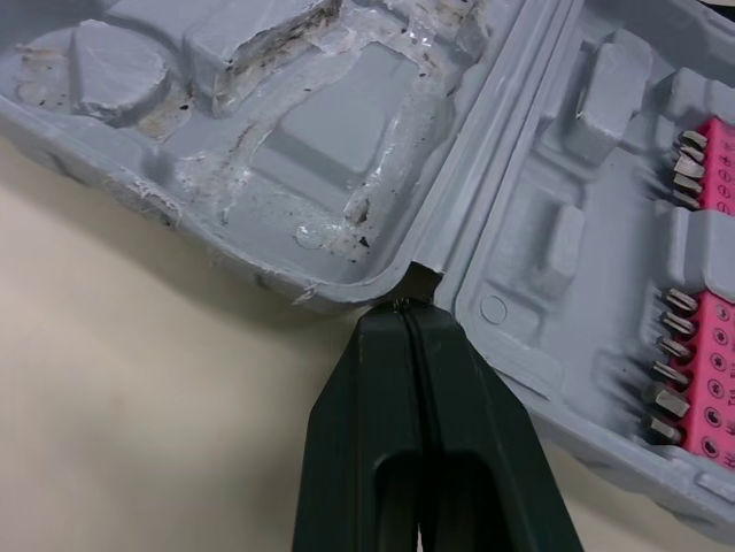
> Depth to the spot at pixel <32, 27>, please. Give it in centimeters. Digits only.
10.7
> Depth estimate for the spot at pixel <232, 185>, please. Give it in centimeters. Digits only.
11.0
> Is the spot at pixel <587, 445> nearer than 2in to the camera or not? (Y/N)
N
